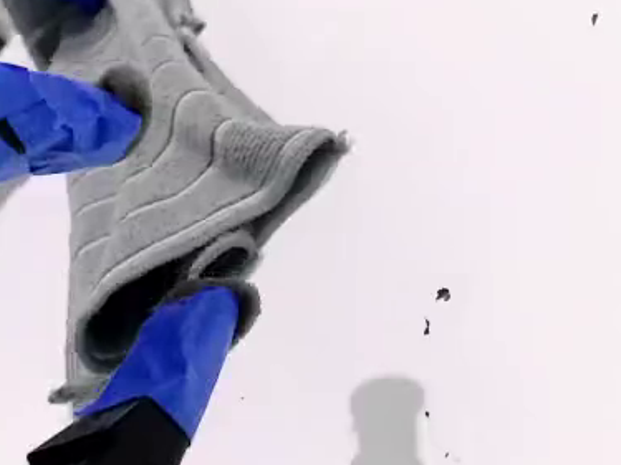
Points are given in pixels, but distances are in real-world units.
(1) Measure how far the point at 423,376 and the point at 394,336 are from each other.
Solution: 0.5 inches.
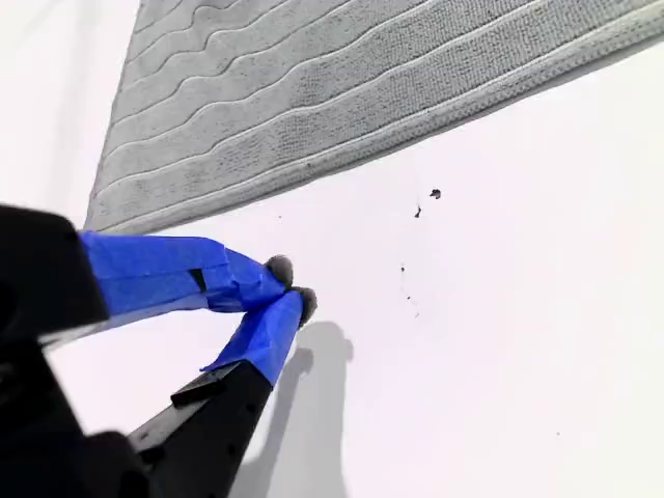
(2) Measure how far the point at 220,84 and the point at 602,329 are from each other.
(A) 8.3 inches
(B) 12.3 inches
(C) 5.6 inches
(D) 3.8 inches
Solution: A
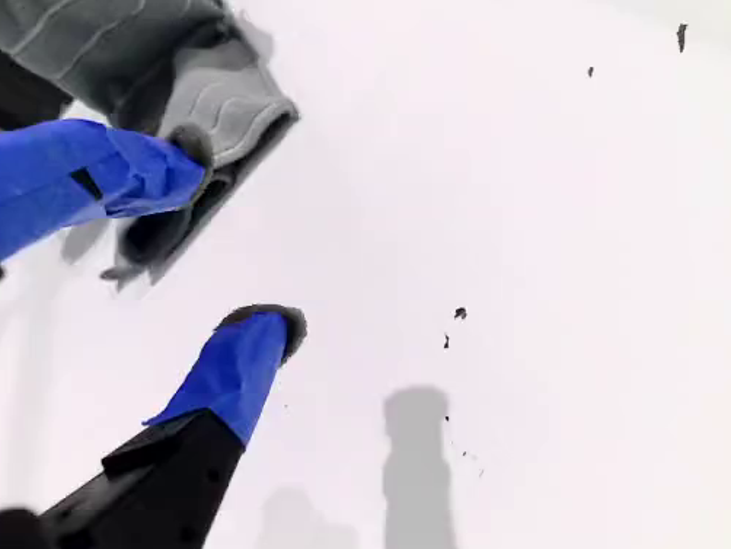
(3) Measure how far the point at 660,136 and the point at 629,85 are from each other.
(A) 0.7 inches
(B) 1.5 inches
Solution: A
